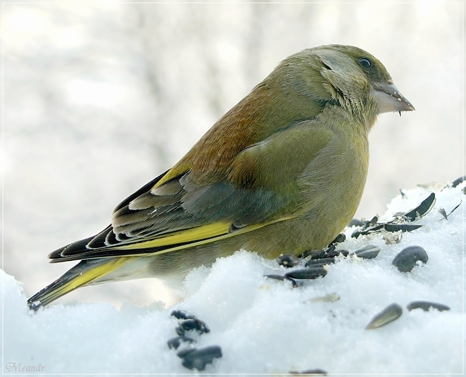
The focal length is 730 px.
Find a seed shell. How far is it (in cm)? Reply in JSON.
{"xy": [307, 273], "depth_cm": 20.3}
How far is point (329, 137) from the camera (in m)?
0.235
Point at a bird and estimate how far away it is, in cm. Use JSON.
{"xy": [249, 177], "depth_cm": 22.8}
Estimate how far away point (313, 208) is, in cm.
22.5
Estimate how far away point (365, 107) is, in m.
0.259
